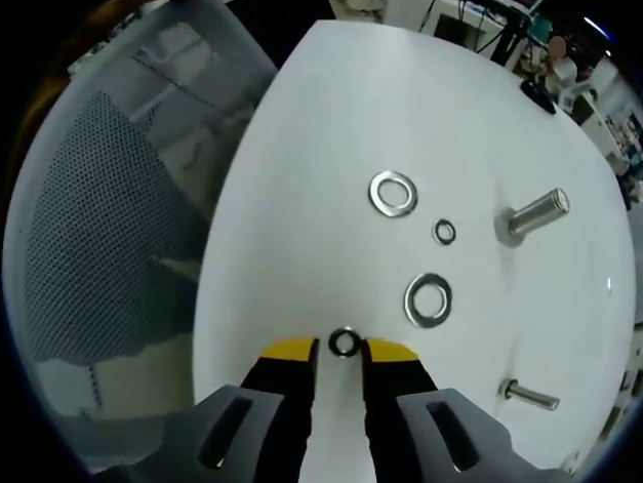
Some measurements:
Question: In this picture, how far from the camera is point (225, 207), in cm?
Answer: Roughly 14.7 centimeters.

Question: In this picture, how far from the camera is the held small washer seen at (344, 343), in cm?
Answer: Roughly 12.0 centimeters.

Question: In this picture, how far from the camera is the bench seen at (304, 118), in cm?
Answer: Roughly 16.6 centimeters.

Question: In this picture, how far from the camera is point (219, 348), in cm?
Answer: Roughly 12.1 centimeters.

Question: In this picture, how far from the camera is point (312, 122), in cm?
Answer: Roughly 16.4 centimeters.

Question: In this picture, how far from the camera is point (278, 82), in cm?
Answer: Roughly 18.6 centimeters.

